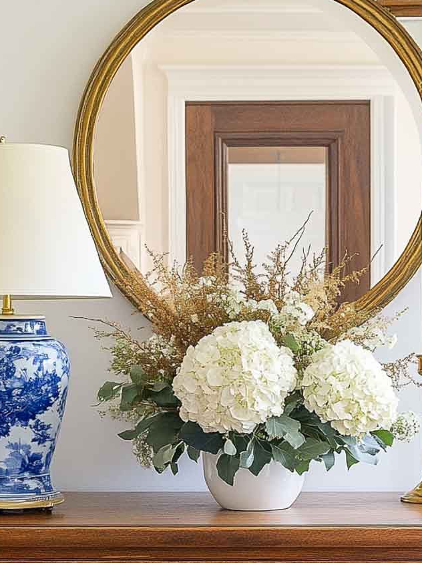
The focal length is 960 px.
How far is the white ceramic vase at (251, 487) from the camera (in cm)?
167.1
